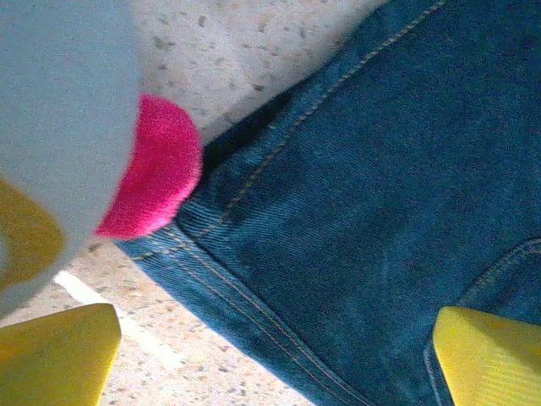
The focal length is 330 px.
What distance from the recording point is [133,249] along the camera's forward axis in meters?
0.119

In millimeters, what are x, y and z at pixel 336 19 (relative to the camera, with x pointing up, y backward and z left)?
(69, -124, -25)

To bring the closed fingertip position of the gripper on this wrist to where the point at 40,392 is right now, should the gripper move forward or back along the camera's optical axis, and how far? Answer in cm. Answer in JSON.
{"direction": "back", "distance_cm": 2.9}

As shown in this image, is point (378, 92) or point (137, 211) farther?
point (378, 92)

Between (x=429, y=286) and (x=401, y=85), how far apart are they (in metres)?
0.120

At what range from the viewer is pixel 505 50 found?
0.162 meters

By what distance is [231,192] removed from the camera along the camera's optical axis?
127mm

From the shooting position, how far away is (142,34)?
10.1 centimetres

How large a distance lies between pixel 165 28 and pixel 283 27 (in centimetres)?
4.1

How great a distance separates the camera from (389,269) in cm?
17.8

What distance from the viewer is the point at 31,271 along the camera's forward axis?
5.4cm

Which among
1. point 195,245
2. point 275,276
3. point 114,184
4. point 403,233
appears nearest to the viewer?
point 114,184

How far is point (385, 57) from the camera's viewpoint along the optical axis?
137mm

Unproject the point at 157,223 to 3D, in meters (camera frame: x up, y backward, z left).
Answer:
(-0.006, -0.086, 0.030)

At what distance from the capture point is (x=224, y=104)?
11.7cm

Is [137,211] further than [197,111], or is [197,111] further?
[197,111]

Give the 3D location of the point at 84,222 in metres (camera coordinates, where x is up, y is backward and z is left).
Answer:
(-0.004, -0.059, 0.034)

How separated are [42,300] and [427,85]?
0.180 m

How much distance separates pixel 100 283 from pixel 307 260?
87 mm

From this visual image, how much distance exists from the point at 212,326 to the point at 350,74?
12.1 centimetres

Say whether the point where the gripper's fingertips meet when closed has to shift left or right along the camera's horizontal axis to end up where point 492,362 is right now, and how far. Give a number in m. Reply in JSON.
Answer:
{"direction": "right", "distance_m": 0.046}

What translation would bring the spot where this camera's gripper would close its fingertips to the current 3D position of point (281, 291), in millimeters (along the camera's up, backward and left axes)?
(-7, -59, -4)

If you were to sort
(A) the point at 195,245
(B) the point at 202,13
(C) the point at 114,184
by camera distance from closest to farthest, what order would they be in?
1. (C) the point at 114,184
2. (B) the point at 202,13
3. (A) the point at 195,245

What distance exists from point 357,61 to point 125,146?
0.104 metres

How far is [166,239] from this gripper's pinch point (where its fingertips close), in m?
0.054

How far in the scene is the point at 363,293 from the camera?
0.176m
